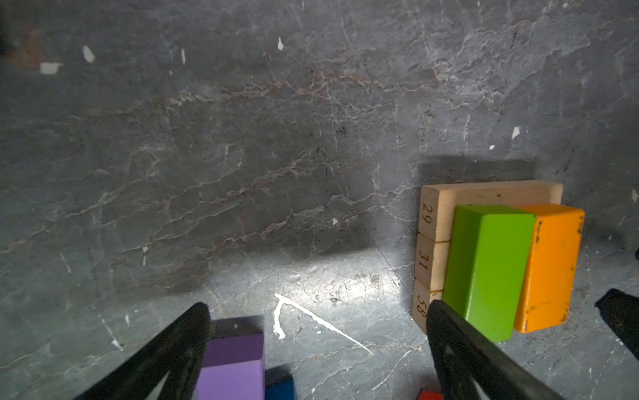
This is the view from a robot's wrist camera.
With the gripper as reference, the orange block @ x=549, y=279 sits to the right.
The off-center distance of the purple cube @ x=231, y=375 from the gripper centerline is 39 mm to the left.
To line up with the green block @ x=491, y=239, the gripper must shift right.
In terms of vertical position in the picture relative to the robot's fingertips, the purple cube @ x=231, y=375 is further down.
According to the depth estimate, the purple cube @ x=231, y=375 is 101 mm from the camera.
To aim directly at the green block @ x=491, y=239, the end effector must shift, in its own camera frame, up.
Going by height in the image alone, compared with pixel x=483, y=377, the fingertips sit higher.
